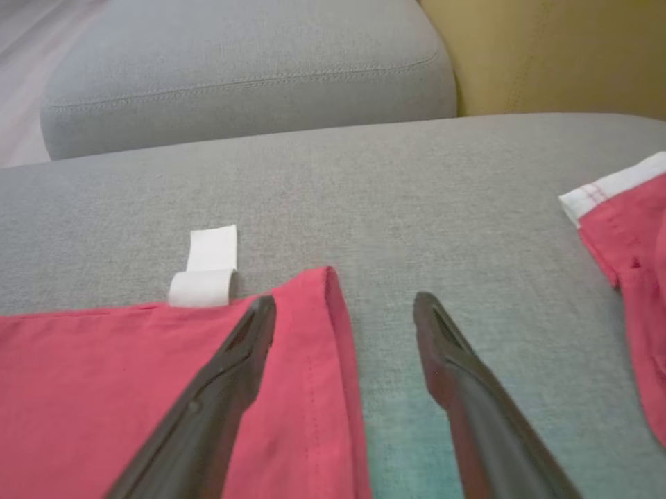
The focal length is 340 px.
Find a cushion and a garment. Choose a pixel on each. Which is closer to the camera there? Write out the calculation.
Cushion: at (186, 70), depth ≈ 39.7 cm
Garment: at (37, 394), depth ≈ 13.4 cm
Depths: 13.4 < 39.7
Closer to the camera: garment
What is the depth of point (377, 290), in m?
0.16
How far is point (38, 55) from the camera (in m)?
1.35
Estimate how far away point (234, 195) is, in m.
0.21
